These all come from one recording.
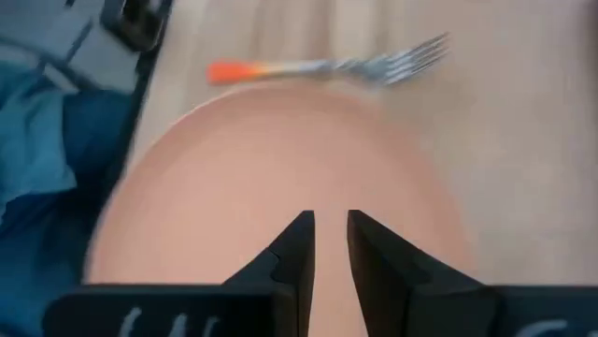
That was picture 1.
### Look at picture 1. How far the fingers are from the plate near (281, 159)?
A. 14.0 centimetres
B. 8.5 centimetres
A. 14.0 centimetres

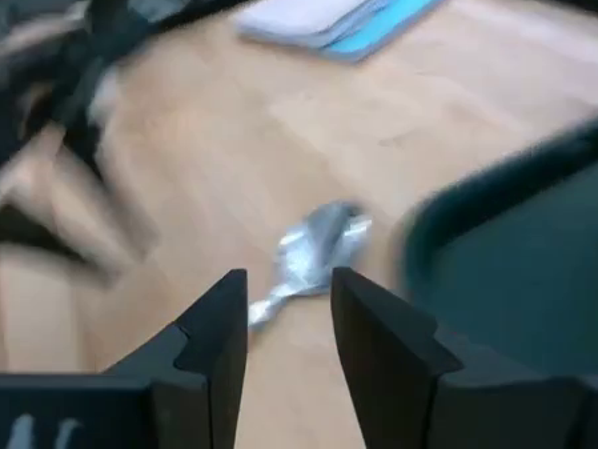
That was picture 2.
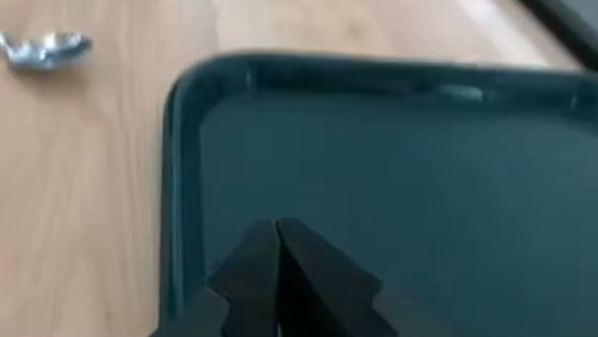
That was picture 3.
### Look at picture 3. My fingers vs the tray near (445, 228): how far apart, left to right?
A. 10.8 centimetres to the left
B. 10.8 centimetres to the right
B. 10.8 centimetres to the right

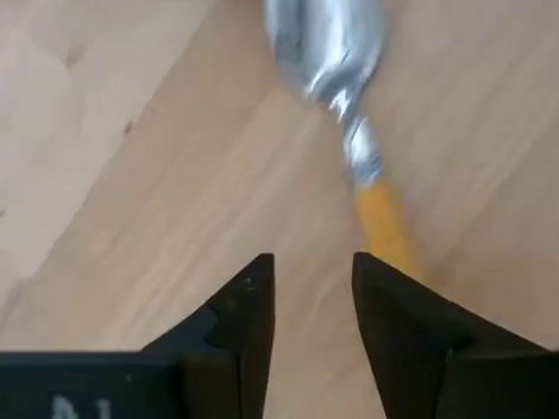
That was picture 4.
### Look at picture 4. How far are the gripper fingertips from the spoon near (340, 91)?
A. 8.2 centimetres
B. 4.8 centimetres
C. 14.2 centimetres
A. 8.2 centimetres

